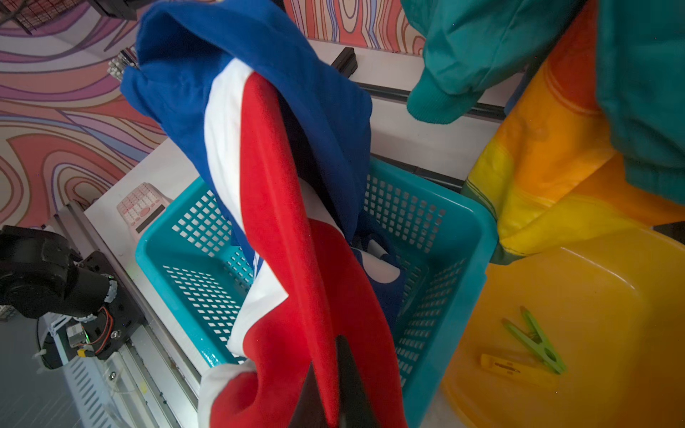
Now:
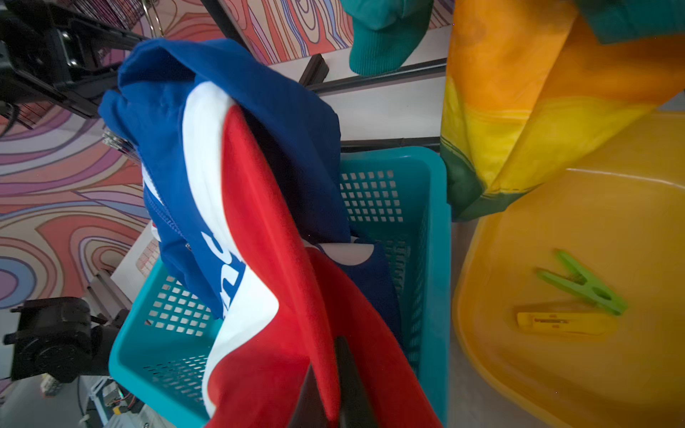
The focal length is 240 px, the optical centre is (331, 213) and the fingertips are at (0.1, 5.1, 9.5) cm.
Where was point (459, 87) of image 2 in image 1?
[514, 165]
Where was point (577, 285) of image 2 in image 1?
[533, 342]
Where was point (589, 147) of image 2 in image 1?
[585, 235]
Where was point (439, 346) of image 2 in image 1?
[432, 377]
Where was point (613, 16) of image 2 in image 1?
[646, 175]
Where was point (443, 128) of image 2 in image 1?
[473, 175]
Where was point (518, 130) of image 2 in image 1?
[540, 211]
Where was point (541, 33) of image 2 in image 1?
[586, 153]
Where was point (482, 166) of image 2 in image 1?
[502, 225]
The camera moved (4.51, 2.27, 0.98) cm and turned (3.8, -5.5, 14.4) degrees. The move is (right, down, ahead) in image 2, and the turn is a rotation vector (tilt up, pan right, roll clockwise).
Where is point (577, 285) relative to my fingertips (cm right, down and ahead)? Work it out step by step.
Match in image 1: (533, 342)
Lens distortion: small
Without the rotation = (533, 342) rotated by (-3.8, 5.5, -14.4) degrees = (617, 312)
Disparity in x = 617 - 577 = 40 px
Pixels from centre = 617 - 331 = 286 px
Depth = (focal length * move right - pixels from centre * move ahead) / disparity = (240 * 4.51 - 286 * 0.98) / 40 = (1082.4 - 280.28) / 40 = 802.12 / 40 = 20.1 cm
Right of the camera ~ 20.7 cm
Down from the camera ~ 5.6 cm
Offset = (right, down, depth) - fingertips = (20.7, 5.6, 20.1) - (0.1, 5.1, 9.5) = (20.6, 0.5, 10.6) cm
Is that point where the fingertips would close? no
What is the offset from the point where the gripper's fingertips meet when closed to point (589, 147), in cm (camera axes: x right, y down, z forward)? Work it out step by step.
Match in image 1: (585, 235)
Lens distortion: small
Without the rotation = (585, 235) rotated by (-3.8, 5.5, -14.4) degrees = (638, 180)
Disparity in x = 638 - 589 = 49 px
Pixels from centre = 638 - 331 = 307 px
Depth = (focal length * move right - pixels from centre * move ahead) / disparity = (240 * 4.51 - 307 * 0.98) / 49 = (1082.4 - 300.86) / 49 = 781.54 / 49 = 15.9 cm
Right of the camera ~ 17.2 cm
Down from the camera ~ -4.1 cm
Offset = (right, down, depth) - fingertips = (17.2, -4.1, 15.9) - (0.1, 5.1, 9.5) = (17.1, -9.2, 6.4) cm
Is that point where the fingertips would close? no
